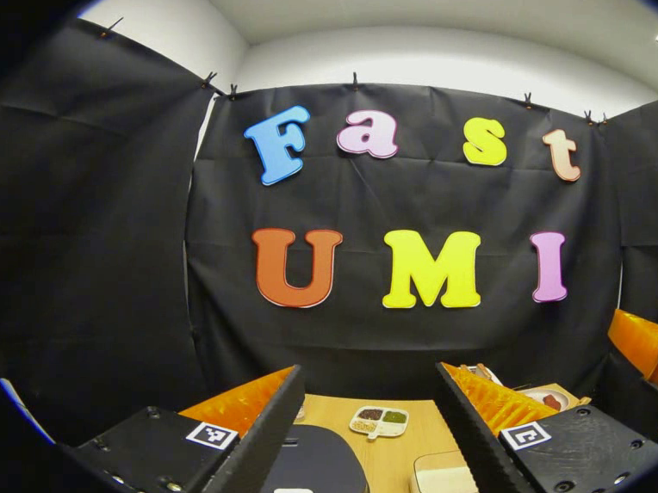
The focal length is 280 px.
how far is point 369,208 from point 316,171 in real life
I'd say 0.247 meters.
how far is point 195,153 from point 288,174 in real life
I'd say 0.422 meters.
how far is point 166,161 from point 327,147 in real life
I'd say 0.597 meters.
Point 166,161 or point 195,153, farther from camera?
point 195,153
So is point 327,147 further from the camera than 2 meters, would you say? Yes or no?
No.
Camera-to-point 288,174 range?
Point 288,174 sits about 0.962 meters away.
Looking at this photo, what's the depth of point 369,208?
Roughly 0.894 meters from the viewpoint.
